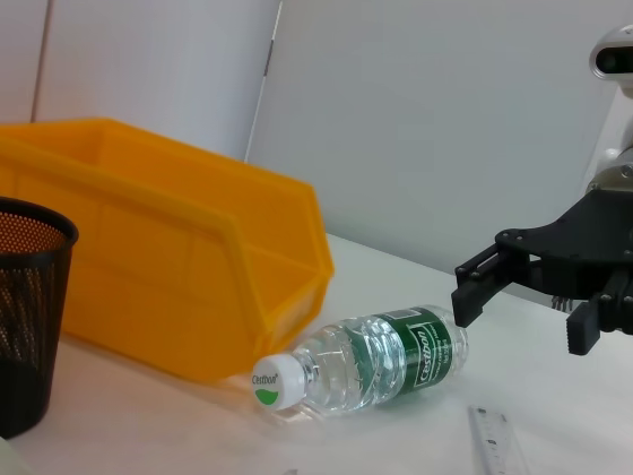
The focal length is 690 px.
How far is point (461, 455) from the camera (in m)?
0.46
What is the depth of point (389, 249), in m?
0.88
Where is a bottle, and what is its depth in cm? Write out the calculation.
Pixel: (364, 361)
Edges: (346, 319), (373, 405)
Size in the image = √((373 − 346)² + (405 − 319)²) = 90 px
Real size ≈ 5.9 cm
Depth = focal length × real size / size in the image = 690 × 5.9 / 90 = 45.2 cm
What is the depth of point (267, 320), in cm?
42.0
